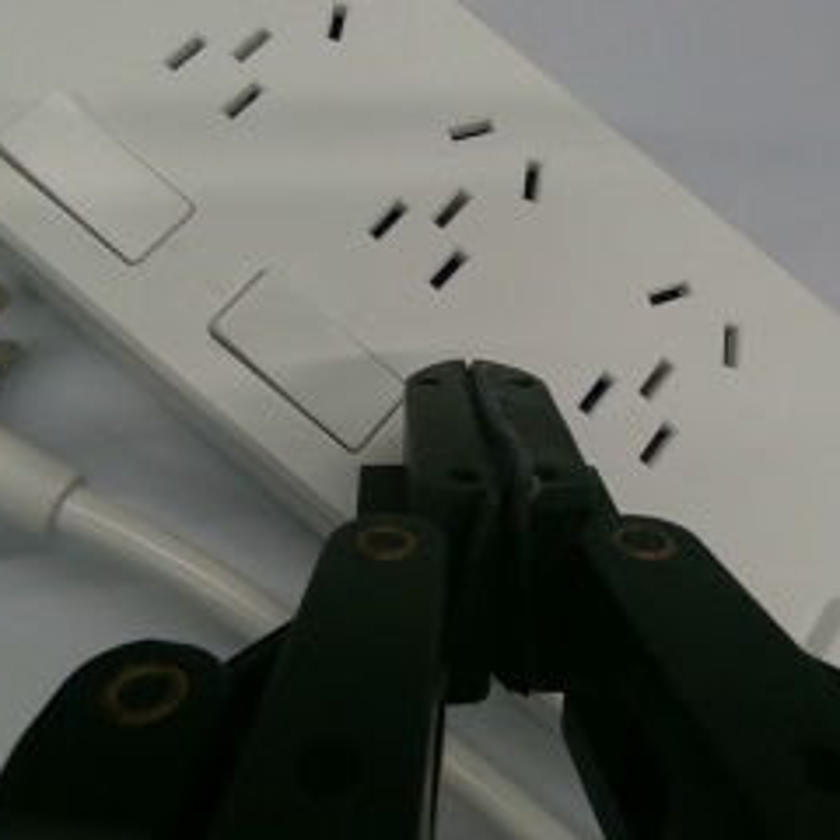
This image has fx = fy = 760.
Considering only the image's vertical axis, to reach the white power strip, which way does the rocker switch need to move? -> up
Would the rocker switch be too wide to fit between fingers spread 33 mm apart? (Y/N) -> N
